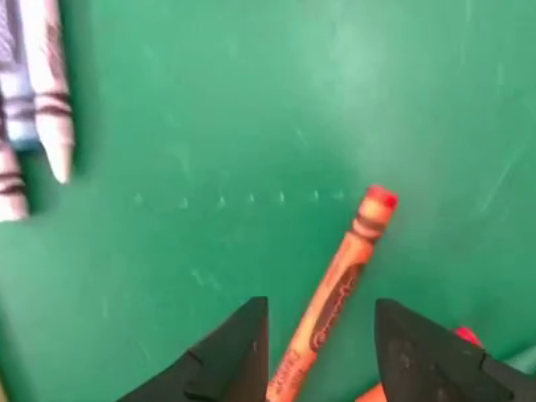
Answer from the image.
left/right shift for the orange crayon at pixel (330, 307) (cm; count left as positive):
-0.3
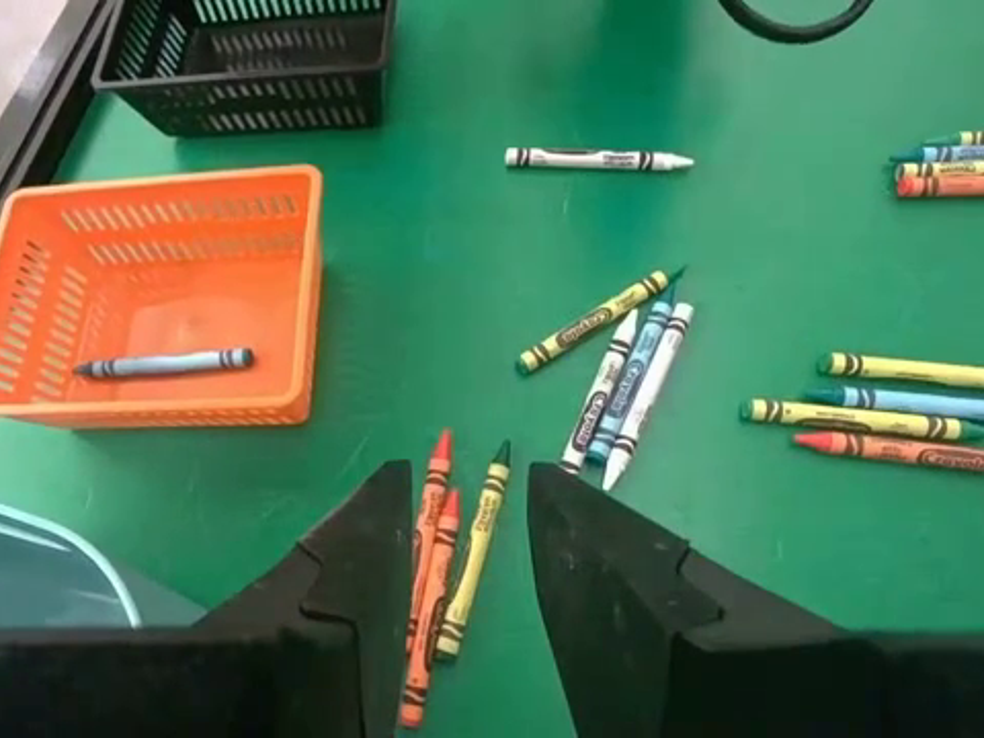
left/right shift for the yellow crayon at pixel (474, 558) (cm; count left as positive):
-1.5
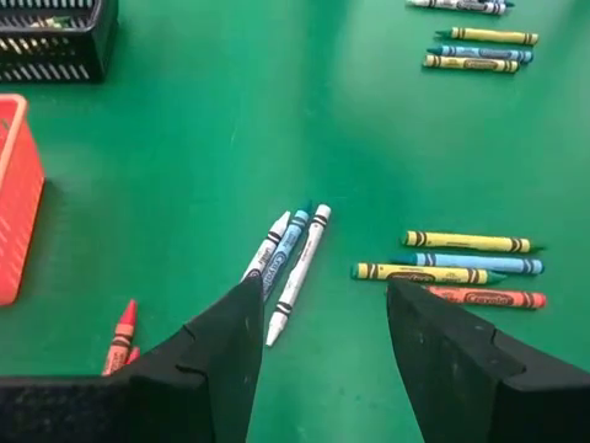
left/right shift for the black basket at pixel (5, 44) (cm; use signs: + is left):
+20.1
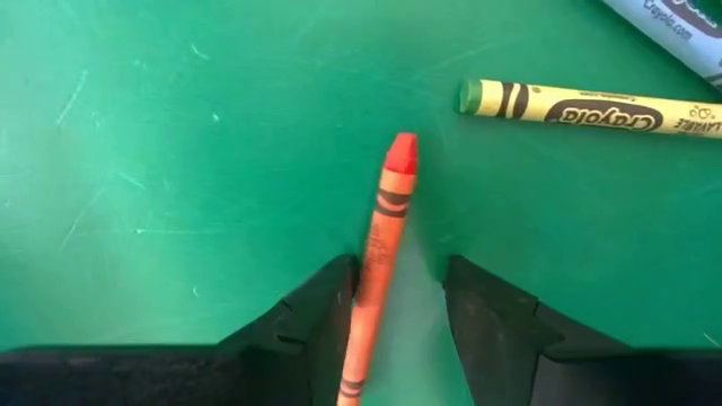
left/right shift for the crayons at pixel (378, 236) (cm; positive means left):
+0.6
